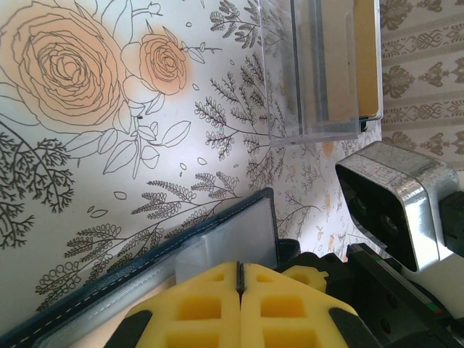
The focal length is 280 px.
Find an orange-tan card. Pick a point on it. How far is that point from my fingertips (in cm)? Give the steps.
Where the fingertips would meet: at (239, 277), depth ≈ 9.4 cm
Orange-tan card: at (366, 59), depth ≈ 16.6 cm
Forward = object depth − fingertip depth = 16.6 − 9.4 = 7.2 cm
Right of the fingertips ≈ 7.7 cm
Down from the fingertips ≈ -10.3 cm
Straight-line distance = √(forward² + right² + down²) = √(7.2² + 7.7² + (-10.3)²) = 14.7 cm
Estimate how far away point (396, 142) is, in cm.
62.6
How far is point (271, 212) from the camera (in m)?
0.195
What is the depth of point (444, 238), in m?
0.099
